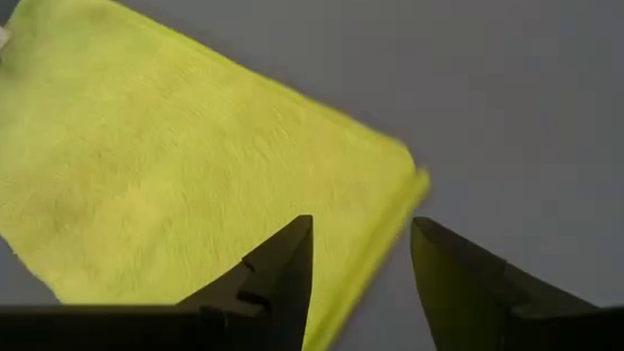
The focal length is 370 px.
The distance from the camera to point x=441, y=321 is 8.2 centimeters.
Looking through the camera, point x=479, y=342 is about 6.6 centimeters away.
Between point x=594, y=45 and point x=578, y=260, the lens is nearest to point x=578, y=260.
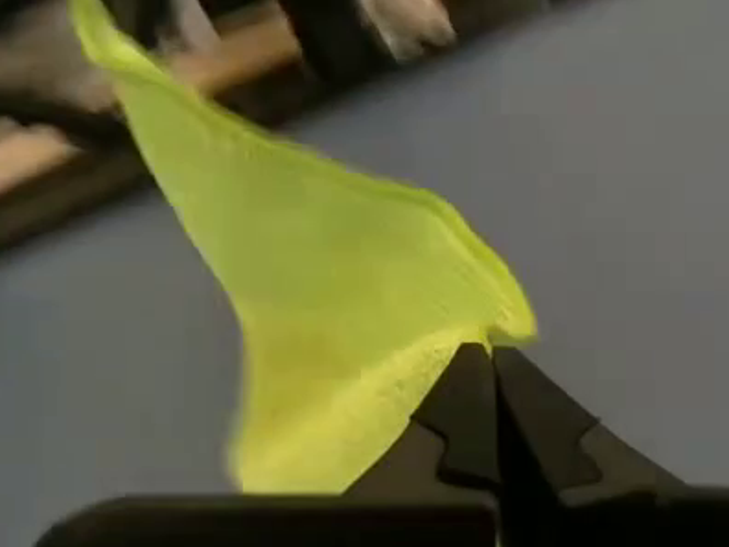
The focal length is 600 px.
The distance from the camera to point x=597, y=286 is 32.2 centimeters.
Looking through the camera, point x=728, y=358 is about 27.4 centimeters away.
Between point x=35, y=266 and point x=562, y=164, the lens is nearest to point x=562, y=164.
